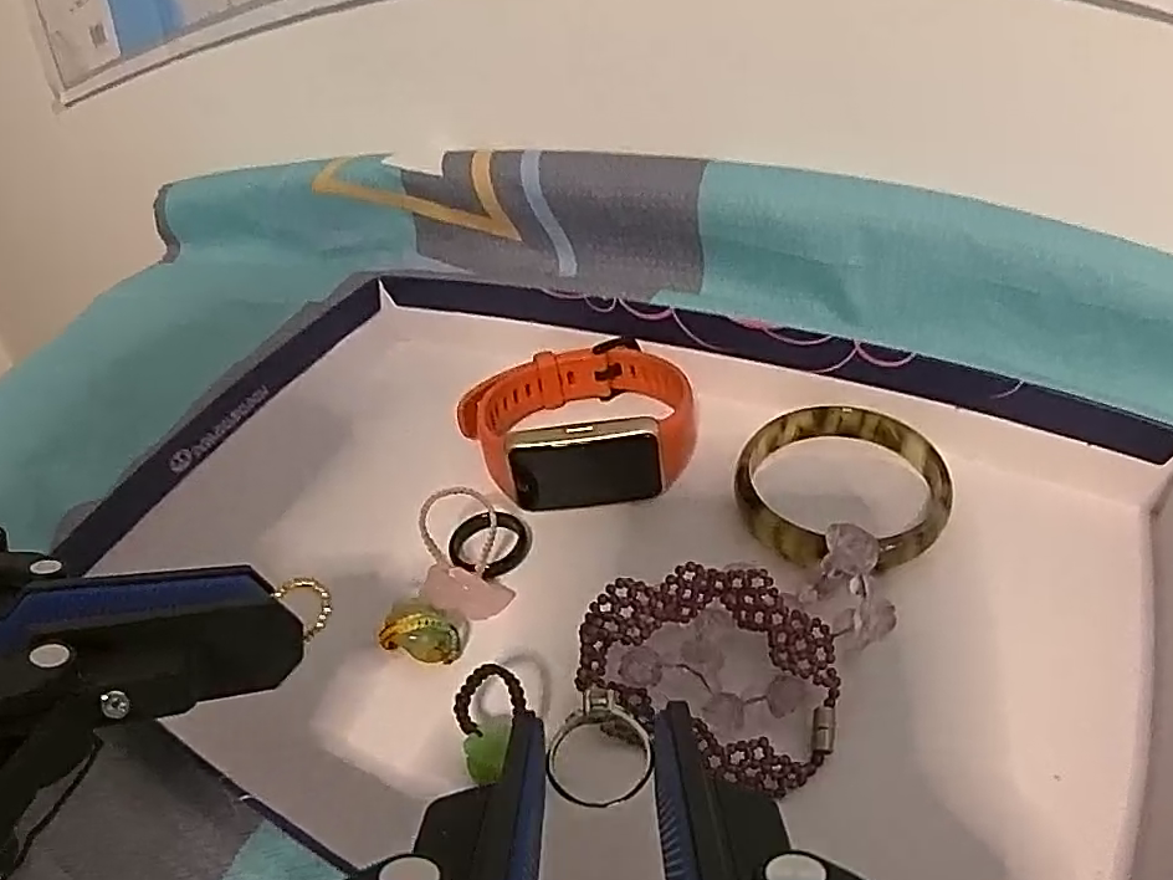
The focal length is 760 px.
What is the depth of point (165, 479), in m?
0.224
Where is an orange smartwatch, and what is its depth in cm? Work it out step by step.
Location: (593, 462)
Edge pixels: (480, 444), (695, 408)
Span in the image = √((695 - 480)² + (444 - 408)²) = 218 px
Physical span ≈ 6.2 cm
Distance = focal length × physical span / span in the image = 760 × 6.2 / 218 = 21.6 cm
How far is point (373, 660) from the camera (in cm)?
19.0
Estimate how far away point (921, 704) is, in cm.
16.0
